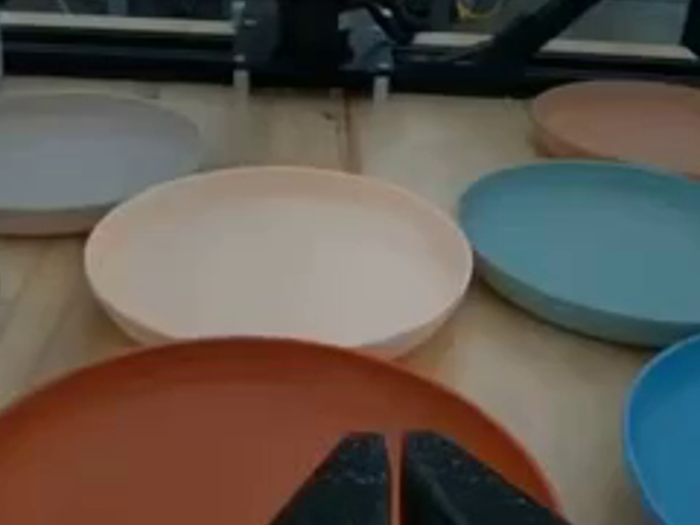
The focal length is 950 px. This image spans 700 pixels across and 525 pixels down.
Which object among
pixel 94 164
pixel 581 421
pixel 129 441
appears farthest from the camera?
pixel 94 164

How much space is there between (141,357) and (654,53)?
0.63 meters

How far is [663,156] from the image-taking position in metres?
0.65

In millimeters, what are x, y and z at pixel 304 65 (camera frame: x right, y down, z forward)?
(-35, -149, 729)

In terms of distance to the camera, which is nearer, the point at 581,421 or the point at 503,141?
the point at 581,421

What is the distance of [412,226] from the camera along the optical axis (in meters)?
0.52

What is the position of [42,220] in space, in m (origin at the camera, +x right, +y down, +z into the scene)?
(-0.161, -0.022, 0.490)

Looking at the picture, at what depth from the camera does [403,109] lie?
28.13 inches

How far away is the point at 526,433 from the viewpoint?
1.244 feet

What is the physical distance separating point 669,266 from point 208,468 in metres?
0.29

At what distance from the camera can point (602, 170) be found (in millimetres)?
589

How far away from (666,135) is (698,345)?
1.123 feet

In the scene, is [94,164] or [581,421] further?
[94,164]

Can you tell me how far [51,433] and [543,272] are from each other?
0.27m

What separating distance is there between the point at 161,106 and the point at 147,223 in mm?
161

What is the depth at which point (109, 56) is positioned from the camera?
725mm

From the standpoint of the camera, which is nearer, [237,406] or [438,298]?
[237,406]

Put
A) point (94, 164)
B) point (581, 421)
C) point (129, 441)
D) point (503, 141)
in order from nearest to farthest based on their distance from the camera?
1. point (129, 441)
2. point (581, 421)
3. point (94, 164)
4. point (503, 141)

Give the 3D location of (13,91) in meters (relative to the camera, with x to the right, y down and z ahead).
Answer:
(-0.245, -0.123, 0.687)

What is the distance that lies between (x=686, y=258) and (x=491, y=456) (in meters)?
0.24

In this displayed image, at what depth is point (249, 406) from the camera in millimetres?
357

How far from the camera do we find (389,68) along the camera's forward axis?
28.88 inches

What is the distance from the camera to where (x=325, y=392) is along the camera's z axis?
36.2 centimetres
